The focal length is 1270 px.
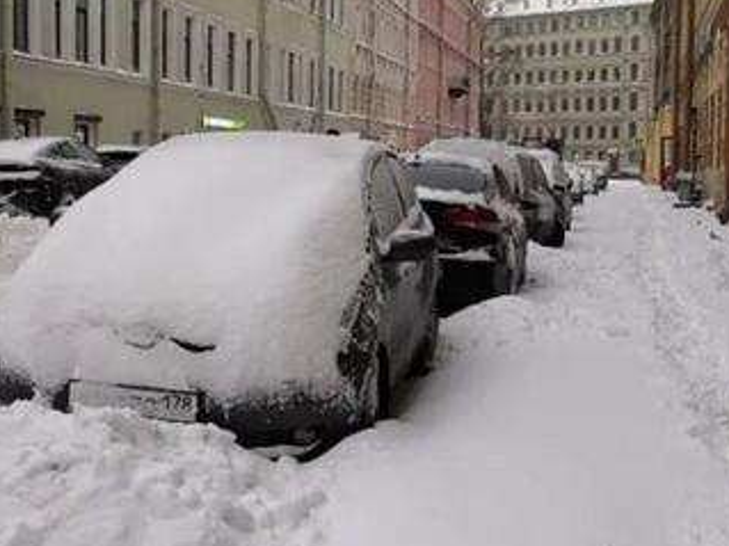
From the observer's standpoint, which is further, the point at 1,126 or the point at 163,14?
the point at 163,14

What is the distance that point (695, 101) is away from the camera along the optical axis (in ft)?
128

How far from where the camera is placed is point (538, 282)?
42.7 ft

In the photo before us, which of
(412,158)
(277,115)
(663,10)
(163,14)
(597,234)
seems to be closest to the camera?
(412,158)

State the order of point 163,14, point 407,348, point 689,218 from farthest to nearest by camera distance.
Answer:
point 163,14 > point 689,218 > point 407,348

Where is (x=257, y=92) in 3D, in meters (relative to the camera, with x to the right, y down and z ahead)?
(-3.67, -6.17, 43.15)

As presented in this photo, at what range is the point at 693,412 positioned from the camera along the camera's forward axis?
6462 millimetres

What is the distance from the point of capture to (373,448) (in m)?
5.33

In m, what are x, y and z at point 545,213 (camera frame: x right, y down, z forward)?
(2.53, -0.83, 17.84)

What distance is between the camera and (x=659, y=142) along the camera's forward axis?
60181mm

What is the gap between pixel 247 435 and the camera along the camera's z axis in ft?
16.6

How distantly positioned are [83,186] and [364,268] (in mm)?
15957

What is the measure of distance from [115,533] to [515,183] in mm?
11440

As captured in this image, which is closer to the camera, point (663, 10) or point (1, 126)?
point (1, 126)

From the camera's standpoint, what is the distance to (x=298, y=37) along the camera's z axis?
47.7 metres

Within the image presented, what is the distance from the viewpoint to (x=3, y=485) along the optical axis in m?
4.04

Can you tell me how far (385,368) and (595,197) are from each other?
1639 inches

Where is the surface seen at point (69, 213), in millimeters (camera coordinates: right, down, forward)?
(-1430, -288, 6096)

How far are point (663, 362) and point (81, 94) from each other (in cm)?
2426

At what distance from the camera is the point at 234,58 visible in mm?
40751

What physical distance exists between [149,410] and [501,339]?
3947 millimetres

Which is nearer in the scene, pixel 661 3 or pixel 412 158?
pixel 412 158

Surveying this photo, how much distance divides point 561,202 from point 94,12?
49.1ft
